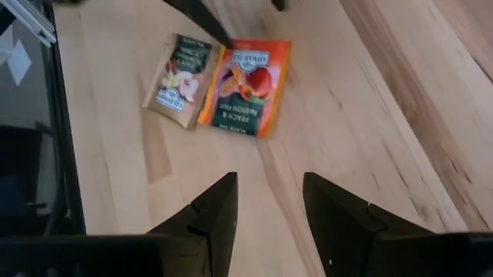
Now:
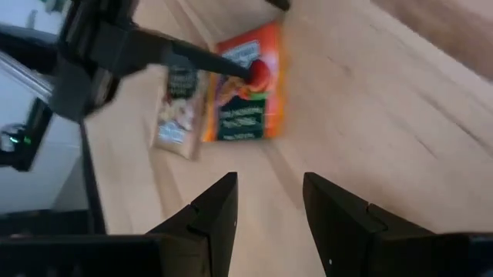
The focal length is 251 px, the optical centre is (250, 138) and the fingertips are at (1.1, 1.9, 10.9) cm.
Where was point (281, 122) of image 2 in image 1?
[272, 128]
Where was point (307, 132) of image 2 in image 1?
[291, 143]
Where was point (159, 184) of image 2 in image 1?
[147, 147]
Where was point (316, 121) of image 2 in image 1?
[301, 137]
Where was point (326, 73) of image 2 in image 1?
[317, 102]
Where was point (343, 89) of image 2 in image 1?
[333, 119]
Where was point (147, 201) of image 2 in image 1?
[132, 157]
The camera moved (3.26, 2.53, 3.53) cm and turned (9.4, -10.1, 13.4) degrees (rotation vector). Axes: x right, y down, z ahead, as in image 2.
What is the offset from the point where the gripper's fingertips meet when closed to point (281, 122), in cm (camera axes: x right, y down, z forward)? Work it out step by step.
In image 1: (272, 128)
Lens distortion: small
Without the rotation = (272, 128) rotated by (-9.4, 10.1, -13.4) degrees = (320, 159)
Shift in x = 320 − 281 = 39 px
Pixels from centre = 320 − 250 = 70 px
Depth = (focal length × move right − pixels from centre × move ahead) ÷ shift = (251 × 3.26 − 70 × 3.53) ÷ 39 = (818.26 − 247.1) ÷ 39 = 571.16 ÷ 39 = 14.6 cm
Right of the camera = (x − centre x) × depth ÷ focal length = (281 − 250) × 14.6 ÷ 251 = 1.8 cm
Down from the camera = (y − centre y) × depth ÷ focal length = (122 − 138) × 14.6 ÷ 251 = -0.9 cm
From the fingertips = (right, down, depth) − fingertips = (1.8, -0.9, 14.6) − (1.1, 1.9, 10.9) = (0.7, -2.8, 3.7) cm
Would the fingertips close on that exact spot? no
